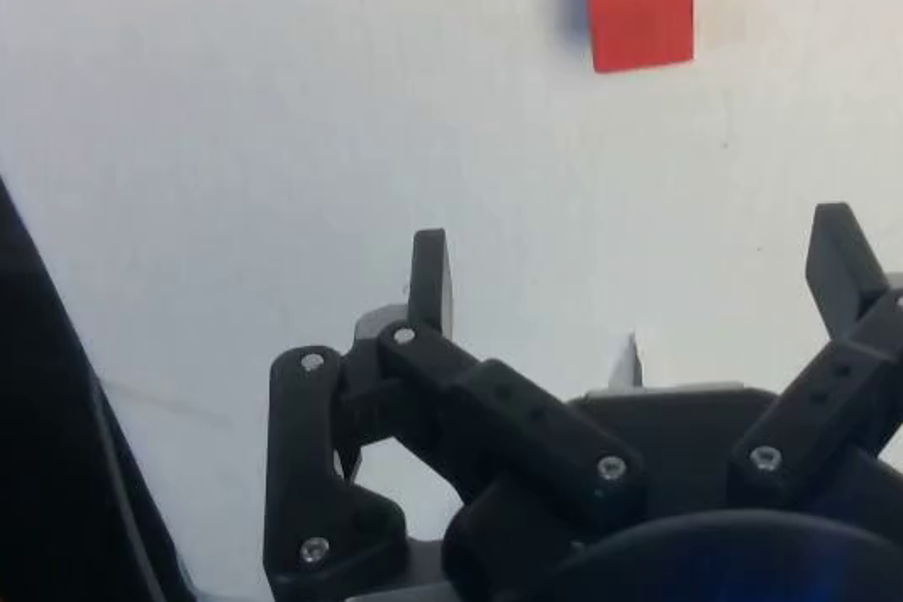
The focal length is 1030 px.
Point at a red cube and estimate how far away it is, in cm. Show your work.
Pixel: (641, 14)
Edge pixels: (588, 16), (693, 16)
Apparent span = 693 − 588 = 105 px
True span ≈ 4.9 cm
Depth = focal length × true span ÷ apparent span = 1030 × 4.9 ÷ 105 = 48.1 cm
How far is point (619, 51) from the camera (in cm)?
49.7
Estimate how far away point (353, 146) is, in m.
0.594
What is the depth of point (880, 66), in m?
0.565
